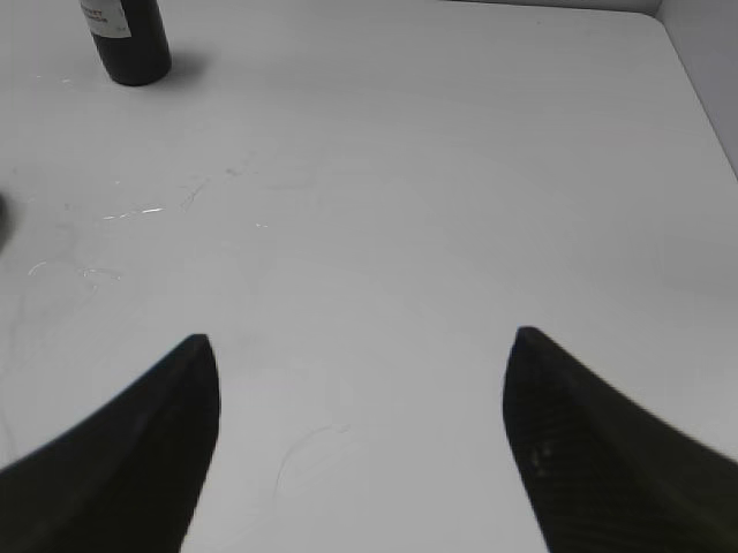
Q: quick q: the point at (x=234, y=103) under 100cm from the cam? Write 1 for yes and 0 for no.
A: 1
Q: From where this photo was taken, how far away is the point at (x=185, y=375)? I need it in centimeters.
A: 9.8cm
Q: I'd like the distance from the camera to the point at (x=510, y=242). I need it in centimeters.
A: 40.9cm
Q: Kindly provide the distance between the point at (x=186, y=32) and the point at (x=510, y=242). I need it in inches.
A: 14.9in
